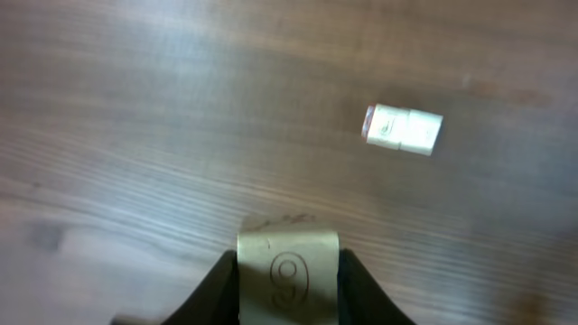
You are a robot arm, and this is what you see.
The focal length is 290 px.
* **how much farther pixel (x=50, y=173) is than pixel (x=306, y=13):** 0.051 m
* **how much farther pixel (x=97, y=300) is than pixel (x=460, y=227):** 0.049 m
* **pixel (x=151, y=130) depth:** 0.301 m
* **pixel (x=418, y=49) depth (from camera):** 0.268 m
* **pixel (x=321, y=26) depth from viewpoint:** 0.269 m
